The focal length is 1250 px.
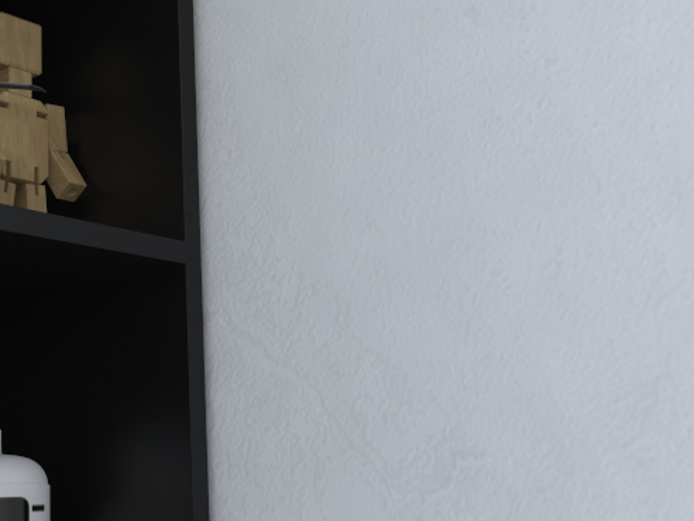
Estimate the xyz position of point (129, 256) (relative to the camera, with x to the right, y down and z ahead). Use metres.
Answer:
(-0.17, 0.00, 0.99)

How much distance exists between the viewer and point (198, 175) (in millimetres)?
1063

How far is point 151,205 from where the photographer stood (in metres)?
1.07

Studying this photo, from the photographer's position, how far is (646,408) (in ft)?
2.66

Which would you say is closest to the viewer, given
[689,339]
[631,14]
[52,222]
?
[689,339]

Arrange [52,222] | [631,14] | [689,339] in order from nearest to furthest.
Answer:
[689,339] → [631,14] → [52,222]

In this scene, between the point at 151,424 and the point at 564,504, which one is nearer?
the point at 564,504

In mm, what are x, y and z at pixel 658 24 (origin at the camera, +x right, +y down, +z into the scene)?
(206, -157, 841)

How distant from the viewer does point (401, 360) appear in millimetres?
926

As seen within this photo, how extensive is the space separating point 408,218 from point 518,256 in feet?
0.32

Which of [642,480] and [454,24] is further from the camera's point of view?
[454,24]

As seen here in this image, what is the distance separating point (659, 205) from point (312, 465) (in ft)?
1.08

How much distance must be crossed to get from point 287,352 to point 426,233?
15cm

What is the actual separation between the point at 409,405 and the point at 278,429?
0.41 feet

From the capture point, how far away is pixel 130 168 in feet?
3.57

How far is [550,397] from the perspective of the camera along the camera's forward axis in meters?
0.85

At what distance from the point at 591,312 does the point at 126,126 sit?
47 cm

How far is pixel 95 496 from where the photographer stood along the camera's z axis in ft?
3.48

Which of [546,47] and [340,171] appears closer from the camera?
[546,47]

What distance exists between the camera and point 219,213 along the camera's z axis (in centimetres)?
105

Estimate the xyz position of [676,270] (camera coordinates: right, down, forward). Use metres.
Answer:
(0.21, 0.01, 0.81)

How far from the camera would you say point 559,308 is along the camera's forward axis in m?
0.86

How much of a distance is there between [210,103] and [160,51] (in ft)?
0.22
